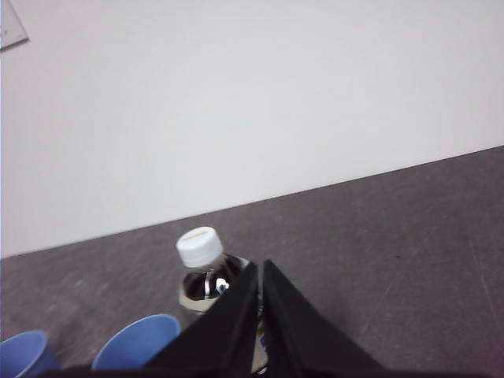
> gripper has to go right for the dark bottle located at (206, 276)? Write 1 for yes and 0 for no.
0
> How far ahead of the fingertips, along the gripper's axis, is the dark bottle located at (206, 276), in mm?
115 mm from the fingertips.
